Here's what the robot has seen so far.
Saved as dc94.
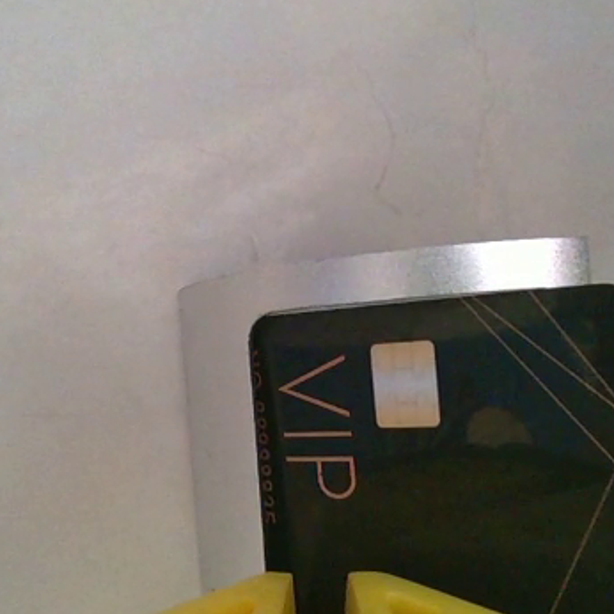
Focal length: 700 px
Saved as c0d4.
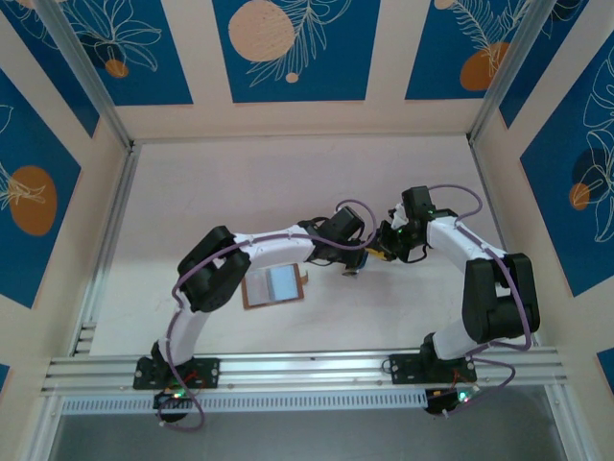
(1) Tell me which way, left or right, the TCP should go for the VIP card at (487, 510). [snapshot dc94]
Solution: right
